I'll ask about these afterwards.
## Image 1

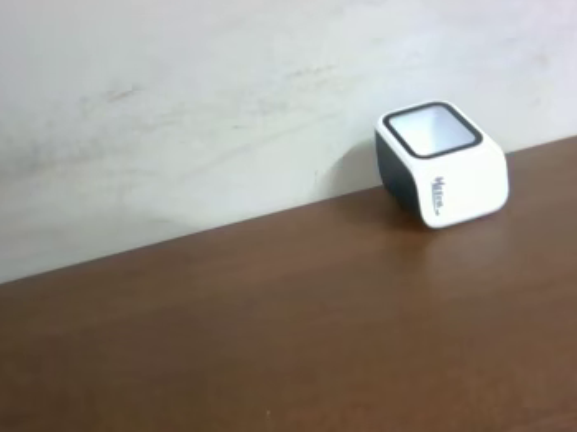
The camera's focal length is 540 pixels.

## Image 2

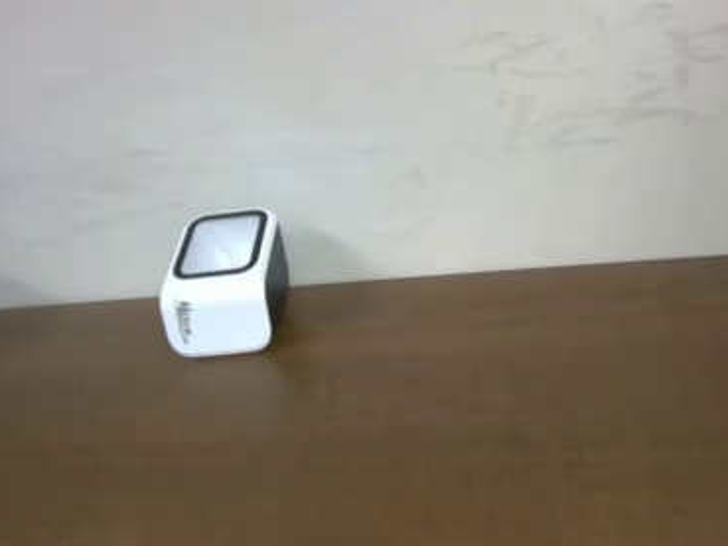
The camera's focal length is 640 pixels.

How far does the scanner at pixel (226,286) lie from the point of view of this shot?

0.520 m

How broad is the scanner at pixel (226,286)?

0.105 m

